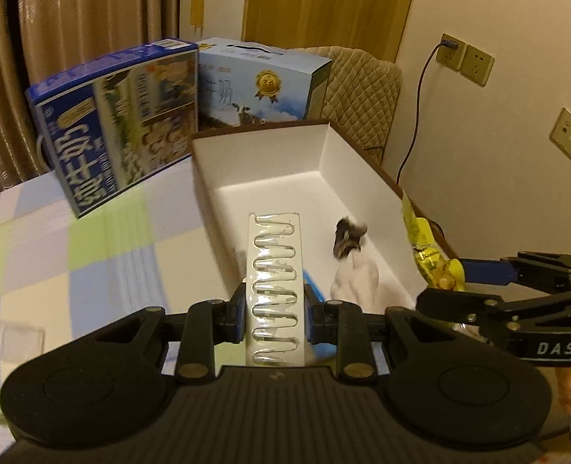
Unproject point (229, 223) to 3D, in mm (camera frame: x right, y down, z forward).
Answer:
(-87, -13, 432)

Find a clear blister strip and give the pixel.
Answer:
(275, 283)

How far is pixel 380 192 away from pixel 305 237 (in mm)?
132

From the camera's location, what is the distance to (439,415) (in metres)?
0.04

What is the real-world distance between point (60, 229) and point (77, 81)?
247 millimetres

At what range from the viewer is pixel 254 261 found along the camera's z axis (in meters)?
0.14

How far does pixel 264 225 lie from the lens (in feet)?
0.47

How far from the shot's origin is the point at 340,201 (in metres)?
0.50

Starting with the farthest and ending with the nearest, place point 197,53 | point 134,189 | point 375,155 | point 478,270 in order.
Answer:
point 375,155 → point 134,189 → point 197,53 → point 478,270

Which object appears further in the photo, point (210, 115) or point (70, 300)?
point (210, 115)

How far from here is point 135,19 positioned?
2.732 feet

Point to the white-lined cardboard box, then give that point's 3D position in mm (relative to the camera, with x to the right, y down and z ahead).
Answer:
(261, 170), at (-42, -107, 488)

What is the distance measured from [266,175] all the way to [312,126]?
12.1 cm

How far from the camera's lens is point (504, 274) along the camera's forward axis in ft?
0.54

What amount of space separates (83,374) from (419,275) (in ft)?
1.28

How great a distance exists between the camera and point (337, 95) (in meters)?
0.66

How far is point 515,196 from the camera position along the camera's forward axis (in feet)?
1.84

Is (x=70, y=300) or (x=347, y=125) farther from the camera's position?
(x=347, y=125)

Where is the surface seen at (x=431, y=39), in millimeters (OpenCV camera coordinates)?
(422, -542, 586)
